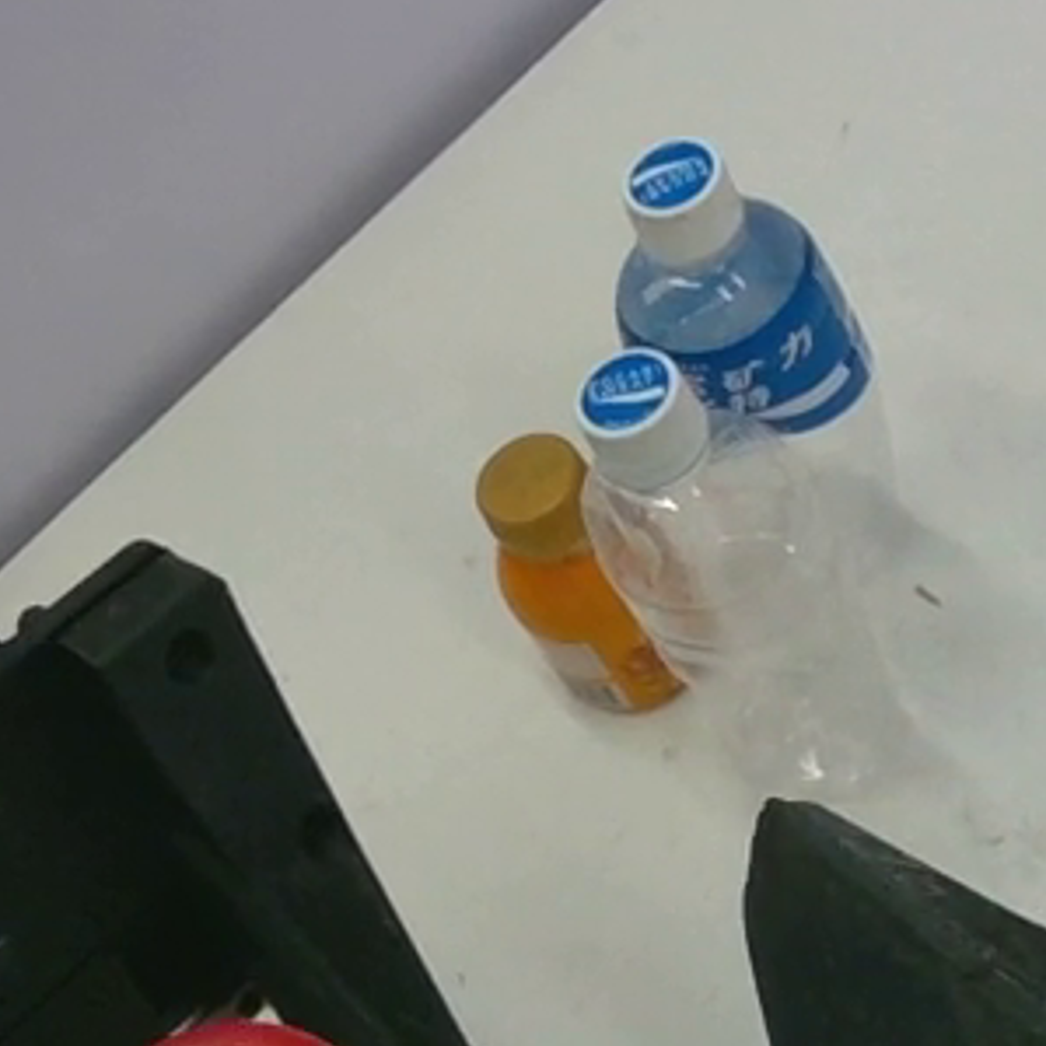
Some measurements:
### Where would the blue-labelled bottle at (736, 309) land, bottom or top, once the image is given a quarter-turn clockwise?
bottom

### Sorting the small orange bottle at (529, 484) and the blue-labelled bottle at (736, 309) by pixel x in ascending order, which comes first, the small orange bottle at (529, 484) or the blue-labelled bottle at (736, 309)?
the small orange bottle

